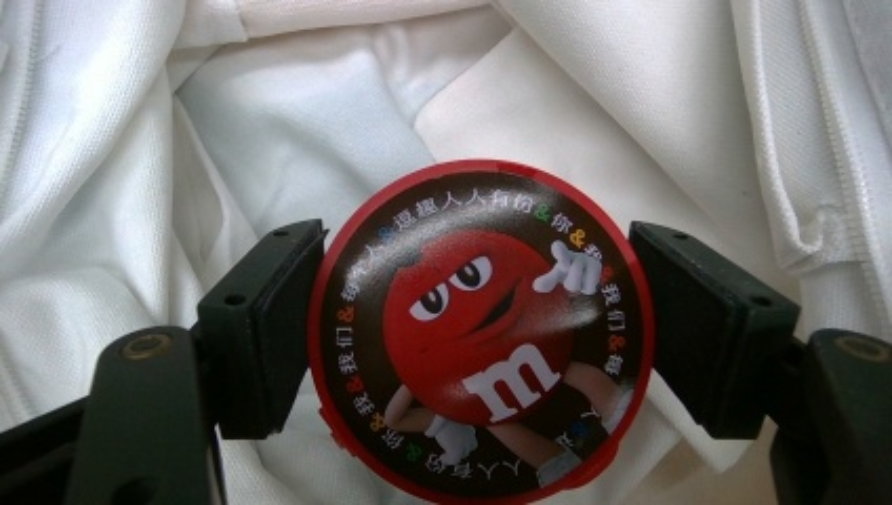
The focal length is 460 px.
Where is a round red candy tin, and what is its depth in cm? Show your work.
Pixel: (480, 318)
Edge pixels: (310, 331), (653, 331)
Size in pixels = 653 - 310 = 343 px
Real size ≈ 5.5 cm
Depth = focal length * real size / size in pixels = 460 * 5.5 / 343 = 7.4 cm
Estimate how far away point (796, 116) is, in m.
0.105
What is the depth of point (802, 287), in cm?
10.9
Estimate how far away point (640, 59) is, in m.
0.133
